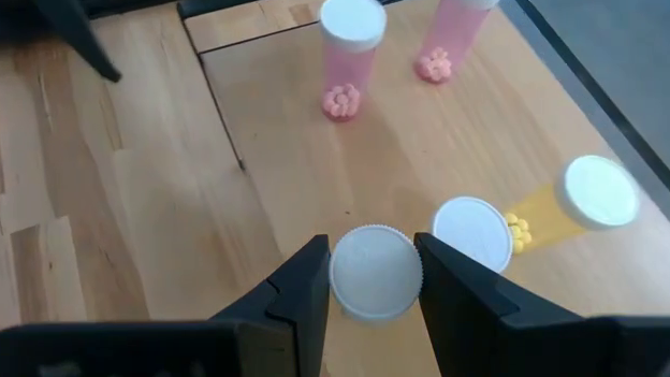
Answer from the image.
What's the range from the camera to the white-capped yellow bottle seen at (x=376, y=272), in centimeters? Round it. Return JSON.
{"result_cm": 9}
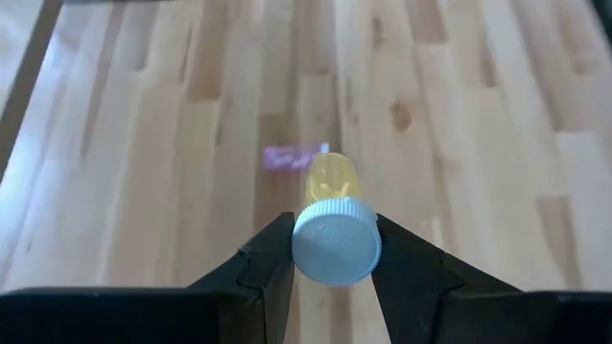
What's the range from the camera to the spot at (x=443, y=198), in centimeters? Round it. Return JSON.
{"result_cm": 30}
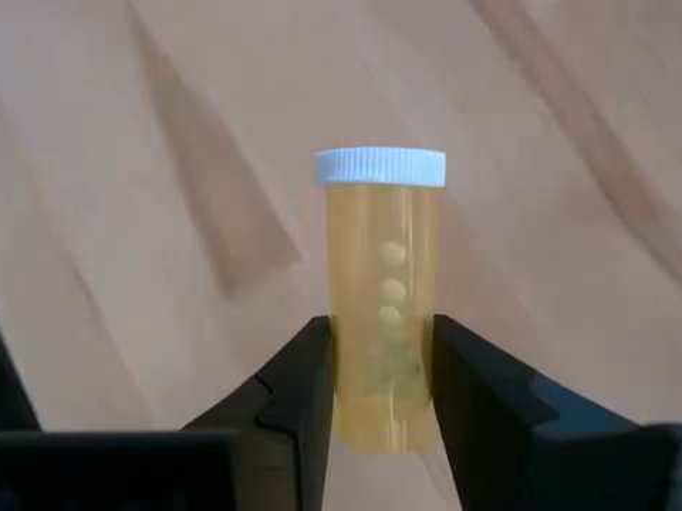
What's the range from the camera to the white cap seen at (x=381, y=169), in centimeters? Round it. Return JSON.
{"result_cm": 9}
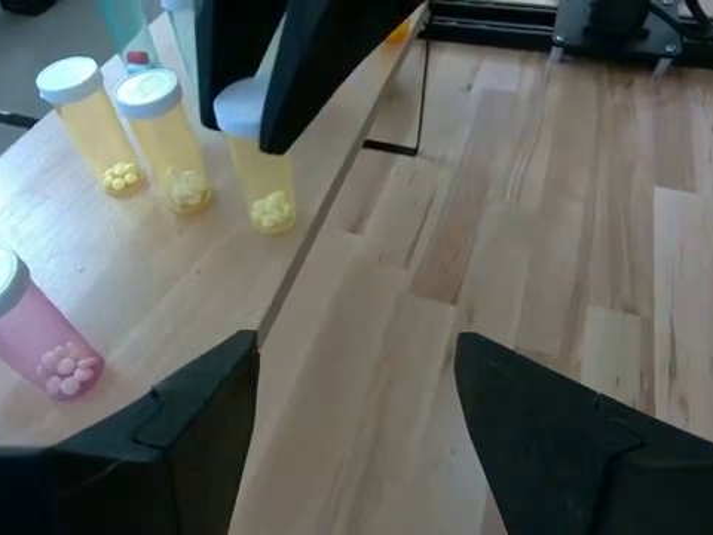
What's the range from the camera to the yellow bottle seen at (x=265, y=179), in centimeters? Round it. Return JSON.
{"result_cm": 20}
